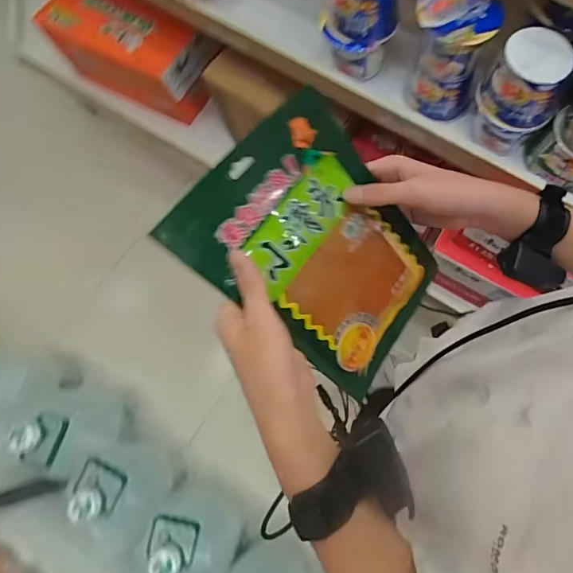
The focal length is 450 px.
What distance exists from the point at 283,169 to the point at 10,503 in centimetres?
119.8

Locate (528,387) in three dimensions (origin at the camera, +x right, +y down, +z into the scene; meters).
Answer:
(0.165, 0.068, 0.289)

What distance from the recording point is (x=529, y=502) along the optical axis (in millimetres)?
225

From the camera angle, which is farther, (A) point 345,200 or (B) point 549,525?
(A) point 345,200

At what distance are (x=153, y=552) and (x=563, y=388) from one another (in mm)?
1086

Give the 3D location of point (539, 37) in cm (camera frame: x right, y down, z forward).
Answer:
(37.9, -37.5, 57.3)

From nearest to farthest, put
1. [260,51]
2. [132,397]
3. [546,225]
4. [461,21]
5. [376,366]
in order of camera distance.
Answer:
[546,225] → [376,366] → [461,21] → [260,51] → [132,397]

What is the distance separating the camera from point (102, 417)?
54.81 inches

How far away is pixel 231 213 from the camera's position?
0.386 m

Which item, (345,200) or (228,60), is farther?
(228,60)

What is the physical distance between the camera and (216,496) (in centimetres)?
133.1

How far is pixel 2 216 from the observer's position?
2127 millimetres

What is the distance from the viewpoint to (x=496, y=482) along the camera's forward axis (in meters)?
0.264

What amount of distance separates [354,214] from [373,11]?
46.4cm

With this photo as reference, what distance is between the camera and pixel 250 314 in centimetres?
37.6

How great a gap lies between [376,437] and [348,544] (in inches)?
3.18

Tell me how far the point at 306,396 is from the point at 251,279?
0.103 metres

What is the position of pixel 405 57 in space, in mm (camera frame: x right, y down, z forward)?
(241, -463, 823)

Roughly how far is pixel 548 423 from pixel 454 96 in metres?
0.652

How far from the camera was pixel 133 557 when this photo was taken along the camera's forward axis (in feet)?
4.117

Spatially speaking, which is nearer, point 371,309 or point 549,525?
point 549,525

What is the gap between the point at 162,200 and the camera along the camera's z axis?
6.037 ft

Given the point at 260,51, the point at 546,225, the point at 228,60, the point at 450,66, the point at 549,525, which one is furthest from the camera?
the point at 228,60
